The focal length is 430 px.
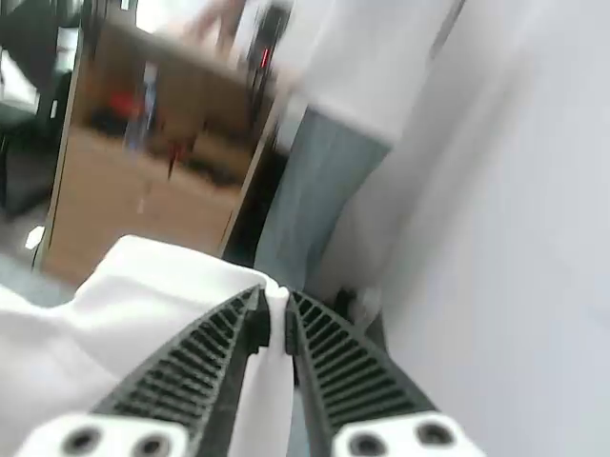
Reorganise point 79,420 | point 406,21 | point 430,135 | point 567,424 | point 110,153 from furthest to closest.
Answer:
point 430,135 > point 110,153 > point 406,21 > point 567,424 > point 79,420

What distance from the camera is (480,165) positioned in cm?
114.7

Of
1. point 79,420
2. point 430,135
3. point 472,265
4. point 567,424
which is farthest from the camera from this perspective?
point 430,135

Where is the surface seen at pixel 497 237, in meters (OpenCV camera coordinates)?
(0.443, 0.029, 0.978)

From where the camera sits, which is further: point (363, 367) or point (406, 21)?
point (406, 21)

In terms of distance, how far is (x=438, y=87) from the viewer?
1.302 metres

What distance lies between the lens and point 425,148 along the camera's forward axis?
4.553ft

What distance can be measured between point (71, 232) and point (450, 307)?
108.8cm

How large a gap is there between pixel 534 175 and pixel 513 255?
181 millimetres

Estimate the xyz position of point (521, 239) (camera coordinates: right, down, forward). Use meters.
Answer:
(0.458, 0.030, 0.898)

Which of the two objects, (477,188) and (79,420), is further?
(477,188)

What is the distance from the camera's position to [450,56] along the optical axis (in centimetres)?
126.6

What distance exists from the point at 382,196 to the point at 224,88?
630mm

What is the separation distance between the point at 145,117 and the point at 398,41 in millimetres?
841

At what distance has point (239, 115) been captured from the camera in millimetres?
1376

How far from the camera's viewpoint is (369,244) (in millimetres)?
1578

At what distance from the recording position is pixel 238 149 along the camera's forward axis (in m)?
1.352

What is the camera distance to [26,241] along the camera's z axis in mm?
1444

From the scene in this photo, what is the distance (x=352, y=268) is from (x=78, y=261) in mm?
929

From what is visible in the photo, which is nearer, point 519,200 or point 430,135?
point 519,200

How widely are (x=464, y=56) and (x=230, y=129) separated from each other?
29.01 inches

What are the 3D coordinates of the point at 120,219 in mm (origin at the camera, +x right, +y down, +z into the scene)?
(-526, -16, 1275)

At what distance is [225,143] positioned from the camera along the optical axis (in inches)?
53.21
